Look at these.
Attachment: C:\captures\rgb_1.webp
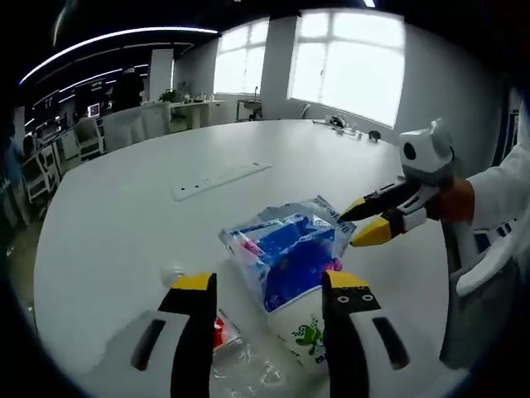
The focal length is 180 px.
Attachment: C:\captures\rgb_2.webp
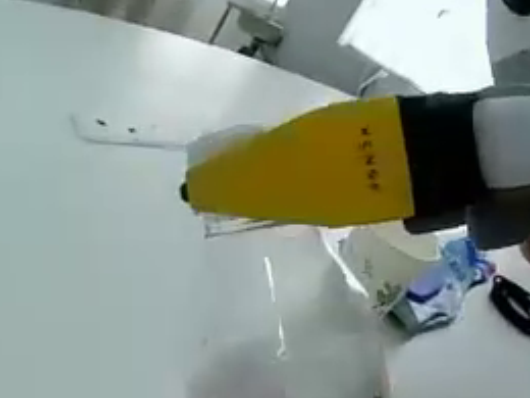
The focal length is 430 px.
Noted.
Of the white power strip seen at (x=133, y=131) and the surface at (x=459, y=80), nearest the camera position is the white power strip seen at (x=133, y=131).
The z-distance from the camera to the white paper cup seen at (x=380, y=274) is 28.2 centimeters.
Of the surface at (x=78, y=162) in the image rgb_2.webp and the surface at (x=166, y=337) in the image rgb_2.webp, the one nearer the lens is the surface at (x=166, y=337) in the image rgb_2.webp.
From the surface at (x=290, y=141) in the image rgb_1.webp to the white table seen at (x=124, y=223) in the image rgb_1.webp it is 71.5 centimeters.
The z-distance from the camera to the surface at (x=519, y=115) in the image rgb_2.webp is 7.9 centimeters.
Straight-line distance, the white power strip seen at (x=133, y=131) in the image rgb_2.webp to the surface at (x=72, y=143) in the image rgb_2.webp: 8.5 centimeters.
